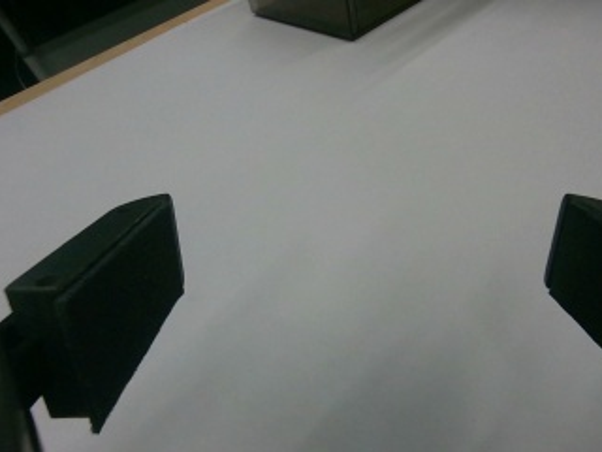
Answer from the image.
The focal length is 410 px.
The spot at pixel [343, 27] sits 29.9 cm from the camera.
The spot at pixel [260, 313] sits 15.7 cm from the camera.
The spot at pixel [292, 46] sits 32.1 cm from the camera.
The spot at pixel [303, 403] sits 12.9 cm from the camera.
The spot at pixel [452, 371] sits 12.3 cm from the camera.
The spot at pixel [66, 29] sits 149.1 cm from the camera.
